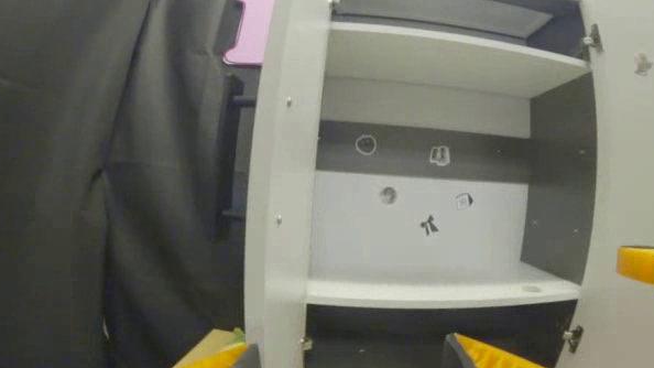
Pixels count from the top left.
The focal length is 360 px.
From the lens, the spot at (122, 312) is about 77 centimetres away.
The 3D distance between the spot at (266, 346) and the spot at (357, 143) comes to 56 centimetres.
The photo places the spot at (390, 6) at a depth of 68 centimetres.
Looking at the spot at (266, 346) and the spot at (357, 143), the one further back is the spot at (357, 143).
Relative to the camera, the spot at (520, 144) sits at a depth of 70 centimetres.
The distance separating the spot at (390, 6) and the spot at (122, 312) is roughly 109 centimetres.
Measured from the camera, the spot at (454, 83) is 68 centimetres away.
